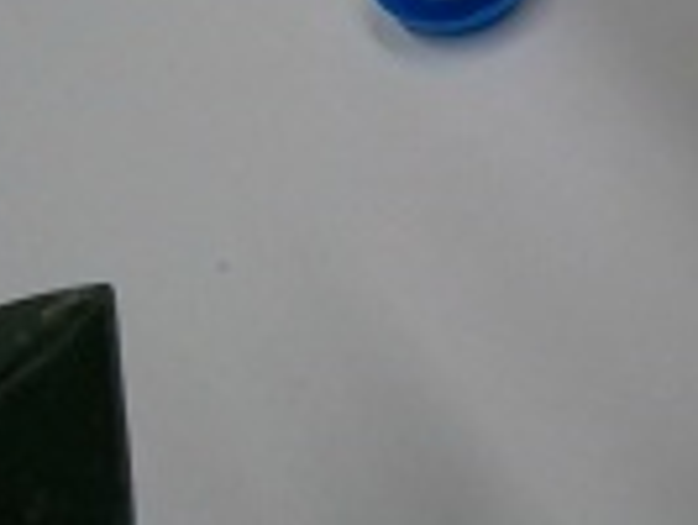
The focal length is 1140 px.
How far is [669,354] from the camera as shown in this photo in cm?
15.7

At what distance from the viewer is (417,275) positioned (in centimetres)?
17.5

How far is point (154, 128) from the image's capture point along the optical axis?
0.207 meters

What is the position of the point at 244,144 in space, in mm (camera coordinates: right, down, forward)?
(-17, -20, 200)

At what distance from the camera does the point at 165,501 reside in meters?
0.165

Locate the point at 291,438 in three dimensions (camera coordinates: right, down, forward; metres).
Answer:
(-0.007, 0.025, 0.166)

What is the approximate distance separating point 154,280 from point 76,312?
4.05 inches

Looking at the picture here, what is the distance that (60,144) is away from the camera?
21.0 cm

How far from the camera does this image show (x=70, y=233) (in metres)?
0.197

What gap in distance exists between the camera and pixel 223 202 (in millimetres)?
194

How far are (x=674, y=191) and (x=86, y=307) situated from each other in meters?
0.111

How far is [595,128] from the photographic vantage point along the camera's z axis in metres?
0.183

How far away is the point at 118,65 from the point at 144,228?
0.130 feet

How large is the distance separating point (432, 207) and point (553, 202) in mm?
19

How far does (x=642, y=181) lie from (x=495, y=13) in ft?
0.139

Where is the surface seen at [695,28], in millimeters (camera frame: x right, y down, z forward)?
(60, -41, 190)

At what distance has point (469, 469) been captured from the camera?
0.511 ft
